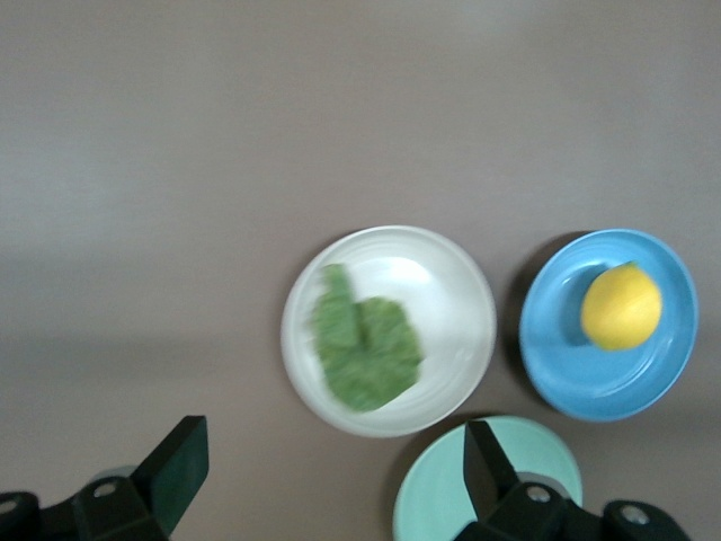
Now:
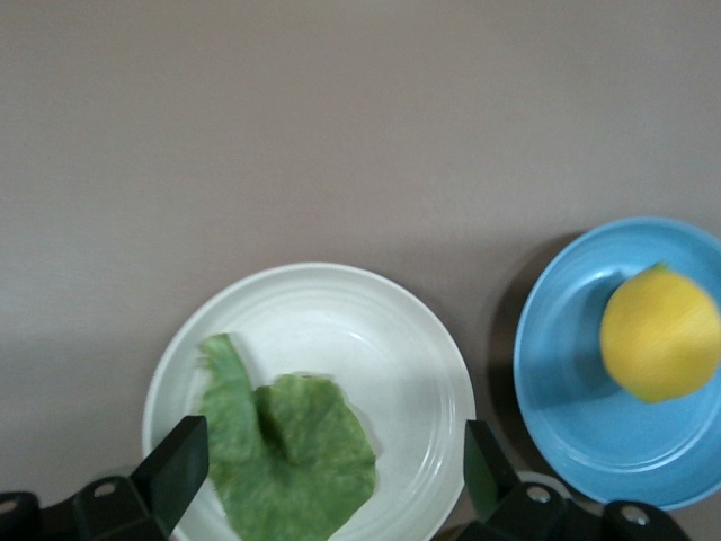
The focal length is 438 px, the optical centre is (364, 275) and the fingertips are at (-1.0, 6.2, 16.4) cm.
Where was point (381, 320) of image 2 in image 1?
[439, 271]
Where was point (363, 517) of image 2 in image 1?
[409, 395]
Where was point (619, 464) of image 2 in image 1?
[580, 390]
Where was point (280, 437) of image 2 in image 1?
[365, 335]
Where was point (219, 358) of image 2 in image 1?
[333, 280]
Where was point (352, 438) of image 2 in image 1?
[409, 345]
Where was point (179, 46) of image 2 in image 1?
[328, 54]
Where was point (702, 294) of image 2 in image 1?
[653, 286]
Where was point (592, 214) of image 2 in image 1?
[594, 221]
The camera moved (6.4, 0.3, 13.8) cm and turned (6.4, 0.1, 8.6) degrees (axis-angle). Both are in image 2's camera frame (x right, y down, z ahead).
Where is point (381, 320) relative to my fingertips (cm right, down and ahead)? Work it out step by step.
Match in image 1: (439, 271)
Lens distortion: small
With the camera's turn undone = (439, 271) rotated by (-6.4, -0.1, -8.6) degrees = (441, 309)
Shift in x = 441 - 381 = 60 px
Pixels from centre = 441 - 364 = 77 px
Depth = (focal length · move right - pixels from centre · move ahead) / shift = (438 · 6.4 - 77 · 13.8) / 60 = (2803.2 - 1062.6) / 60 = 1740.6 / 60 = 29.0 cm
Right of the camera = (x - centre x) · depth / focal length = (381 - 364) · 29.0 / 438 = 1.1 cm
Down from the camera = (y - centre y) · depth / focal length = (320 - 275) · 29.0 / 438 = 3.0 cm
From the fingertips = (right, down, depth) - fingertips = (1.1, 3.0, 29.0) - (-1.0, 6.2, 16.4) = (2.1, -3.2, 12.6) cm
Would closing now pinch that exact spot? no
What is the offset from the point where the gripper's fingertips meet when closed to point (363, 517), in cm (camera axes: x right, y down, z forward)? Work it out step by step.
Match in image 1: (409, 395)
Lens distortion: small
With the camera's turn undone = (409, 395) rotated by (-6.4, -0.1, -8.6) degrees = (432, 441)
Shift in y = 441 - 517 = -76 px
Pixels from centre = 441 - 275 = 166 px
Depth = (focal length · move down - pixels from centre · move ahead) / shift = (438 · 0.3 - 166 · 13.8) / (-76) = (131.4 - 2290.8) / (-76) = -2159.4 / (-76) = 28.4 cm
Right of the camera ≈ 0.0 cm
Down from the camera ≈ 15.9 cm
From the fingertips = (right, down, depth) - fingertips = (0.0, 15.9, 28.4) - (-1.0, 6.2, 16.4) = (1.0, 9.7, 12.0) cm
Would closing now pinch that exact spot? no
